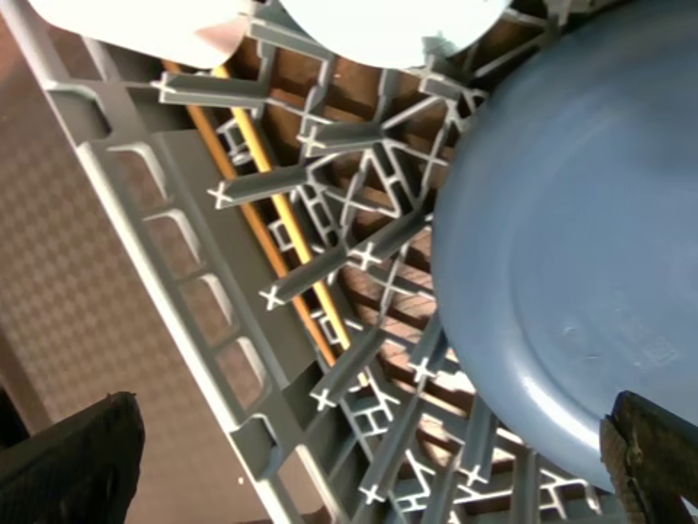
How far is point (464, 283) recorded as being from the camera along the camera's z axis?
18.1 cm

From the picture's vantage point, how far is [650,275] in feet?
0.495

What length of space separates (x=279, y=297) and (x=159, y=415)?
0.832ft

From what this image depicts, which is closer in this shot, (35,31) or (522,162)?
(522,162)

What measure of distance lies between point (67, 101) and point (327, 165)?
0.136m

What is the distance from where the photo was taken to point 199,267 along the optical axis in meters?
0.259

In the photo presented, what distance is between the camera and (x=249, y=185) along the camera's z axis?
0.231 meters

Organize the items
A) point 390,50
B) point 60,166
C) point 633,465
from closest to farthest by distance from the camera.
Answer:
point 633,465 < point 390,50 < point 60,166

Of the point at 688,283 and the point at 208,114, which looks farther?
the point at 208,114

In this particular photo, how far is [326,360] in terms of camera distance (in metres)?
0.310

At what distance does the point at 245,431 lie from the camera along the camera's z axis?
253 mm

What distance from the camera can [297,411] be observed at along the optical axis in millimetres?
286

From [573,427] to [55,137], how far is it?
398mm

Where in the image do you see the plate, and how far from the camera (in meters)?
(662,248), 0.148 meters

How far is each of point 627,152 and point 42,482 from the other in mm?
170

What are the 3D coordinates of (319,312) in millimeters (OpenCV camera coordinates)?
(-18, 32, 299)

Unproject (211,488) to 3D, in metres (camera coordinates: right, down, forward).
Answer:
(-0.117, 0.194, 0.409)

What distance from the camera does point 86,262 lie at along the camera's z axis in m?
0.392
